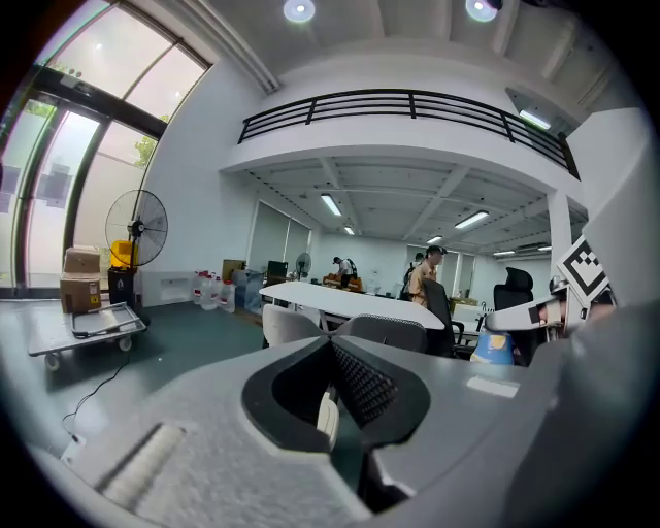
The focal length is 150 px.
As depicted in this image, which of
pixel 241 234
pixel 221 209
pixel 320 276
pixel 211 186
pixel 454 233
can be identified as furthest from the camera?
pixel 320 276

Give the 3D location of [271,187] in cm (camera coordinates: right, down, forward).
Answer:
(-149.5, -192.2, 369.9)

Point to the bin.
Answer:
[328,414]

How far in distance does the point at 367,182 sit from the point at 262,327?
3124mm

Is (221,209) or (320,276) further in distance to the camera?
(320,276)

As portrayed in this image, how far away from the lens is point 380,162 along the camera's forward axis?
2182mm

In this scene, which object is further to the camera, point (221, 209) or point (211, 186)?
point (221, 209)

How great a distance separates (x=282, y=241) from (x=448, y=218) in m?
5.03

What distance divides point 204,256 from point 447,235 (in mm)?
7105

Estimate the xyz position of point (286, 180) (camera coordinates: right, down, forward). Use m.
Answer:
(-0.989, -1.837, 3.279)

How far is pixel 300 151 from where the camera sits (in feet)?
5.95

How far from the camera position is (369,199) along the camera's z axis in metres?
3.68

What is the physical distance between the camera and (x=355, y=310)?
913 millimetres

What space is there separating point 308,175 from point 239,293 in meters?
2.80

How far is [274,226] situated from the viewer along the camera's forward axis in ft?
14.71

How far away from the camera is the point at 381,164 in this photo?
2.23m

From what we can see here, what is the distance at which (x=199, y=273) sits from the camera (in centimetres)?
211.5

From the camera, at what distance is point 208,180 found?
2210 mm
